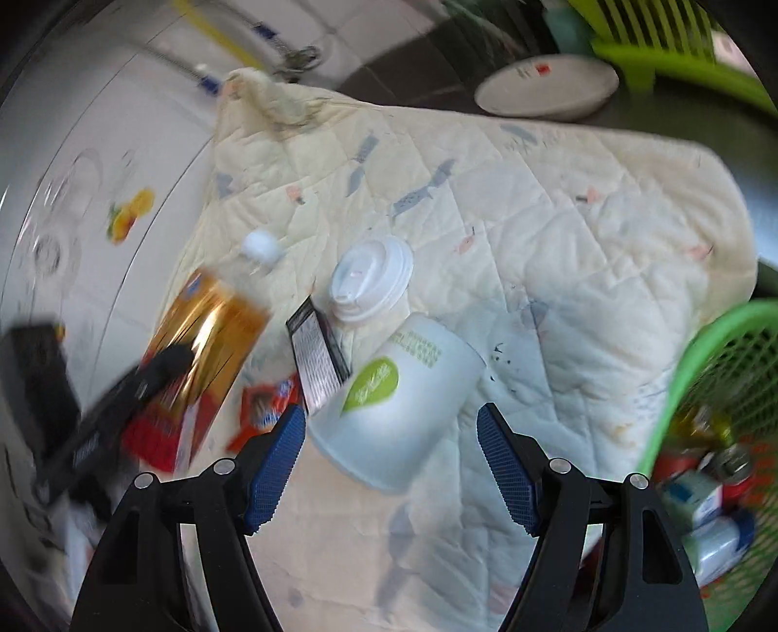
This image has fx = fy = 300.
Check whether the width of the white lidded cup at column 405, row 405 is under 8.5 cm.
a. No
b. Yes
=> b
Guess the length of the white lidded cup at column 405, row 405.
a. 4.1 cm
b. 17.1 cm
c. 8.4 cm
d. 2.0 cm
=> c
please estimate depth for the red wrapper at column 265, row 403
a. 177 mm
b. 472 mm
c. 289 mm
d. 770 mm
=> c
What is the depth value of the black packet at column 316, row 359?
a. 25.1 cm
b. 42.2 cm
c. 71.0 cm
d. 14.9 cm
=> a
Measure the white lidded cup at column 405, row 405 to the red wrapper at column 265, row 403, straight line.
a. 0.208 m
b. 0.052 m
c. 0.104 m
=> a
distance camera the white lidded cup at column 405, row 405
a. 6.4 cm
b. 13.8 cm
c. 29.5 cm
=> b
